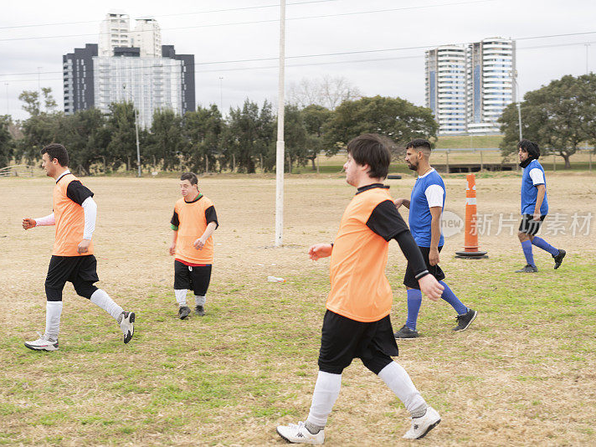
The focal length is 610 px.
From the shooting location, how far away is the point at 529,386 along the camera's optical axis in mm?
4591

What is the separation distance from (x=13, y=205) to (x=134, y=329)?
19.1m

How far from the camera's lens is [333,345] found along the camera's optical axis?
3470 mm

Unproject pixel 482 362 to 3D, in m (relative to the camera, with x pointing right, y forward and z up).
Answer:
(1.56, 5.19, -1.18)

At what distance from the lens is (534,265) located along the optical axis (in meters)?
9.29

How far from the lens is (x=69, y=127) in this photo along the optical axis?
57.9 meters

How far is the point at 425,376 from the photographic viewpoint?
4850mm

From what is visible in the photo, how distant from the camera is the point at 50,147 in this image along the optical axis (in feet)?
18.6

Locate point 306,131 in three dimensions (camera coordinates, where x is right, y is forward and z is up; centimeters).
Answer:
(73, 5080, 769)

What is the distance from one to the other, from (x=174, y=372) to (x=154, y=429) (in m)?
1.10

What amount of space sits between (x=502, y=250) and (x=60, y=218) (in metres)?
8.53

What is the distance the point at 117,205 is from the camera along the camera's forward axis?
75.4 ft

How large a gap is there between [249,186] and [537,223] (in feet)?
93.8

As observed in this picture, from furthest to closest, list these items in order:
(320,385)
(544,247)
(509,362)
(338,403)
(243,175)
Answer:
(243,175) → (544,247) → (509,362) → (338,403) → (320,385)

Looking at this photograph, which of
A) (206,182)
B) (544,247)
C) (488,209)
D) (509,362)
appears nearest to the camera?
(509,362)

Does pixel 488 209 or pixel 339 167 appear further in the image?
pixel 339 167

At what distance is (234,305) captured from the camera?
7.45 m

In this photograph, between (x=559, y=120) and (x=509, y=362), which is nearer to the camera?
(x=509, y=362)

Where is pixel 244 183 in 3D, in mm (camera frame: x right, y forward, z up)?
(-3479, 39925, 2602)

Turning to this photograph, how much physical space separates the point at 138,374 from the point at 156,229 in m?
10.8

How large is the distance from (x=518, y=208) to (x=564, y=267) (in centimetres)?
1055

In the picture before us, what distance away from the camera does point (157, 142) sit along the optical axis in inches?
2188

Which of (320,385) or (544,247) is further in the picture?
(544,247)
